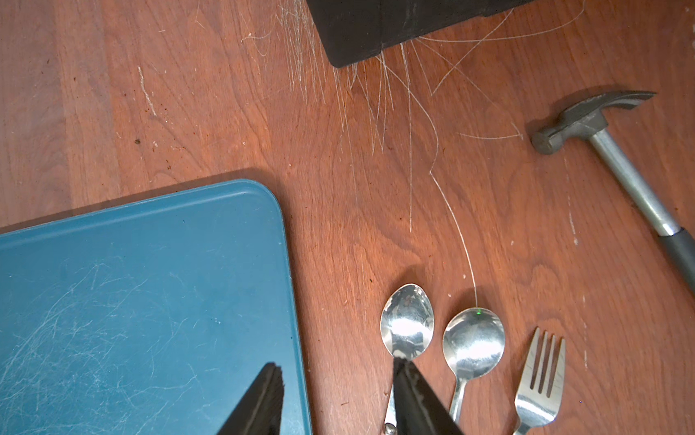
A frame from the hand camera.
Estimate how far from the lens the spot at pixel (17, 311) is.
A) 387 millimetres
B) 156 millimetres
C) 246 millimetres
C
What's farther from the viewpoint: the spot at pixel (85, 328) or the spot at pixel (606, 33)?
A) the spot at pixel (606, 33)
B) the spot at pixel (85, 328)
B
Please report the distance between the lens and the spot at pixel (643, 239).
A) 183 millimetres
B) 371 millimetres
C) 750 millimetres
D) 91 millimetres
A
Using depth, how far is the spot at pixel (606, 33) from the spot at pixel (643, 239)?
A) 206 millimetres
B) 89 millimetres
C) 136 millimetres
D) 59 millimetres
C
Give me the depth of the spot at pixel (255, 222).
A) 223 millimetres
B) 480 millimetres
A
